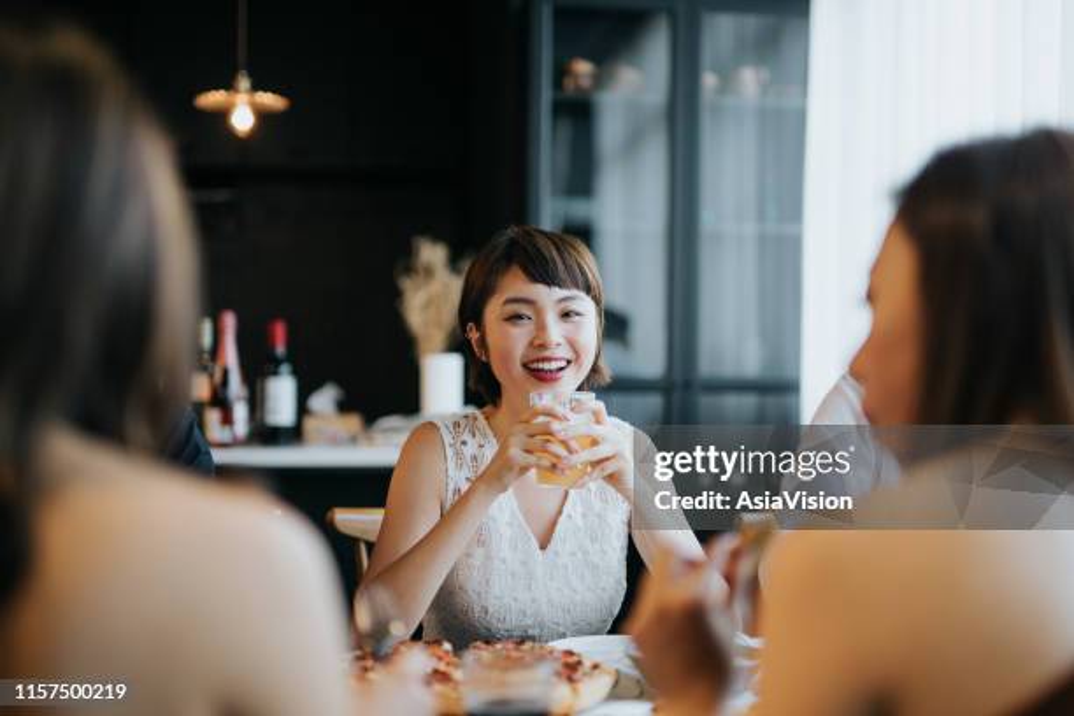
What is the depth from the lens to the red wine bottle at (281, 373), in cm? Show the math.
Edge pixels: (279, 318), (278, 444)
Actual size across the line of sight ≈ 34.4 cm
Apparent size = √((279 - 278)² + (444 - 318)²) = 126 px
Focal length ≈ 1080 px
Distance from the camera = focal length · actual size / apparent size = 1080 · 34.4 / 126 = 294.9 cm
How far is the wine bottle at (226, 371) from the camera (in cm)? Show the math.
Edge pixels: (226, 309), (225, 444)
Actual size across the line of sight ≈ 36.8 cm
Apparent size = √((226 - 225)² + (444 - 309)²) = 135 px
Distance from the camera = focal length · actual size / apparent size = 1080 · 36.8 / 135 = 294.4 cm
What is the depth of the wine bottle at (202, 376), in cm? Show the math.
Edge pixels: (207, 315), (203, 436)
Actual size across the line of sight ≈ 32.7 cm
Apparent size = √((207 - 203)² + (436 - 315)²) = 121 px
Distance from the camera = focal length · actual size / apparent size = 1080 · 32.7 / 121 = 291.9 cm
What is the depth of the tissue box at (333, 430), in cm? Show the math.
Edge pixels: (301, 430), (365, 427)
Actual size across the line of sight ≈ 17.7 cm
Apparent size = √((365 - 301)² + (430 - 427)²) = 64 px
Distance from the camera = focal length · actual size / apparent size = 1080 · 17.7 / 64 = 298.7 cm
